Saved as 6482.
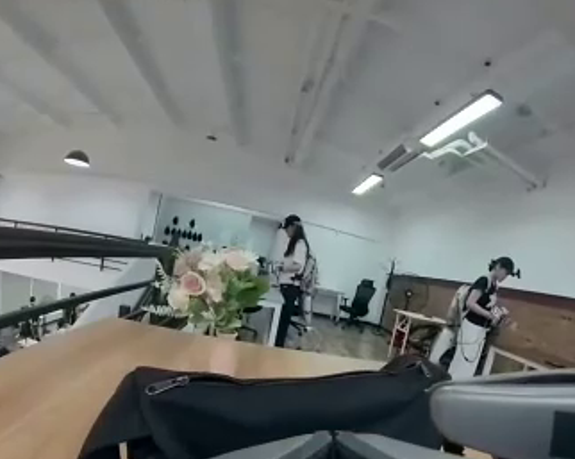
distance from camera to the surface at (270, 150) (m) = 5.94
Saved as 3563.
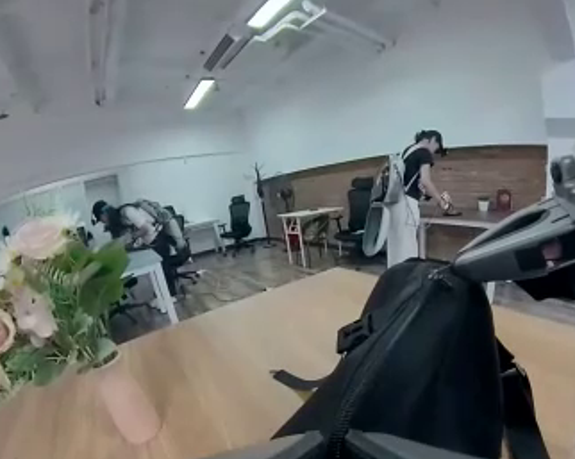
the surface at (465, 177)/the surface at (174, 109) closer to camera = surface at (465, 177)
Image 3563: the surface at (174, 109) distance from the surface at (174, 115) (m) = 0.11
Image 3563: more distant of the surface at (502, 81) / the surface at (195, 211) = surface at (195, 211)
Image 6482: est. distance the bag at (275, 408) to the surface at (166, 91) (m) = 5.40
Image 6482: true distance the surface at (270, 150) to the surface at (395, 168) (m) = 2.95
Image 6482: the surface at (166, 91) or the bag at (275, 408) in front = bag at (275, 408)
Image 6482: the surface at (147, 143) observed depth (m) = 5.72
